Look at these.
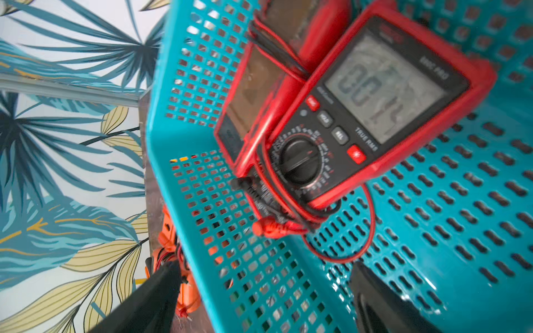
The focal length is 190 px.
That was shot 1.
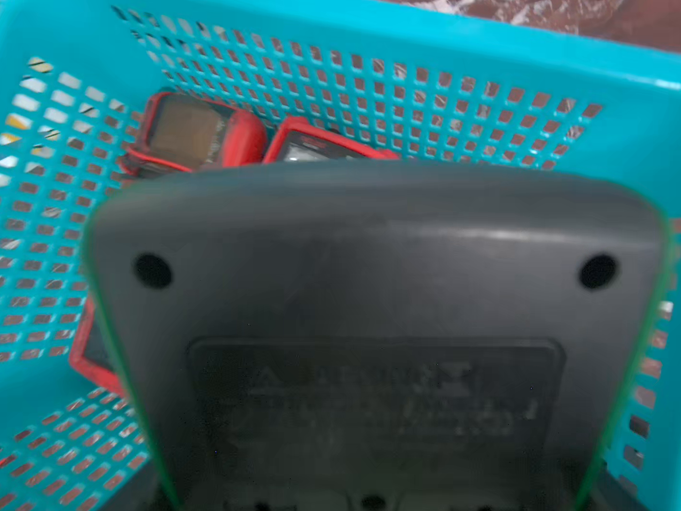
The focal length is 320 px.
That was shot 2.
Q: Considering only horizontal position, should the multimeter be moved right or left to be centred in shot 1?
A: left
